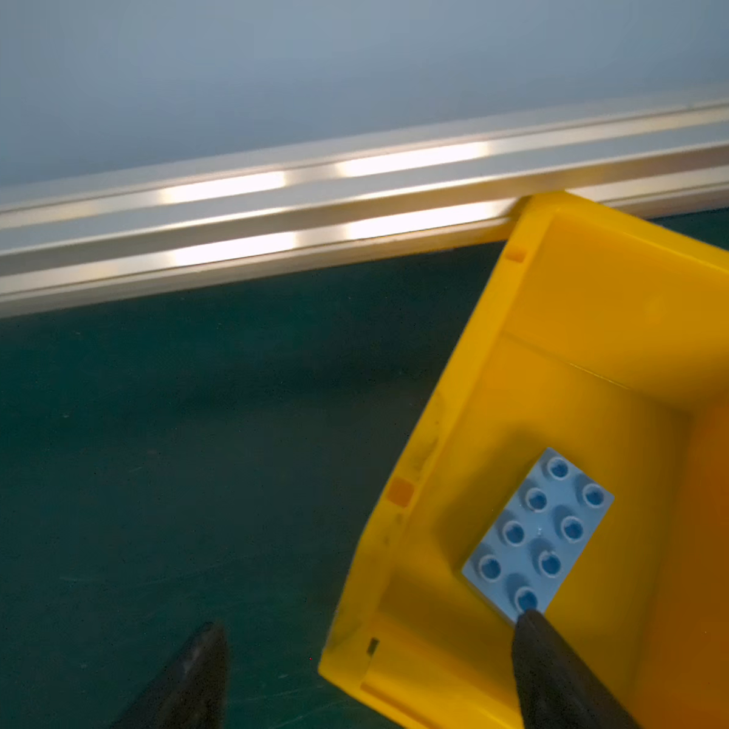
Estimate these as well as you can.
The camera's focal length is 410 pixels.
Prompt: Would cropping away the right half of this picture keep the light blue lego at pixel [539, 533] in view?
Response: No

Prompt: If the camera pans left, will the light blue lego at pixel [539, 533] drift toward the middle of the frame?
Response: No

